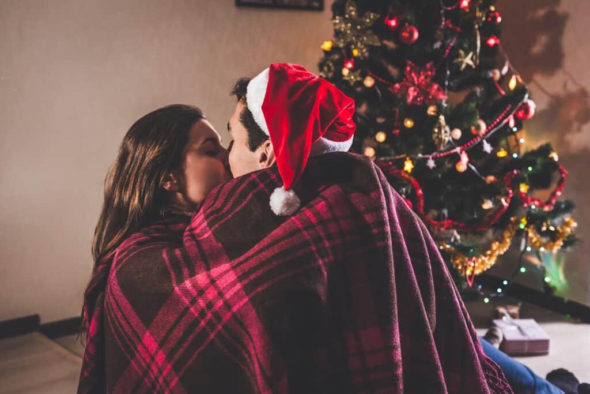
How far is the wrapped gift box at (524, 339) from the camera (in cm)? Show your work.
Edges: (492, 320), (548, 353)
True size ≈ 32.3 cm
Apparent size = sqrt((548 - 492)^2 + (353 - 320)^2) = 65 px
Focal length ≈ 470 px
Distance from the camera = focal length * true size / apparent size = 470 * 32.3 / 65 = 233.6 cm
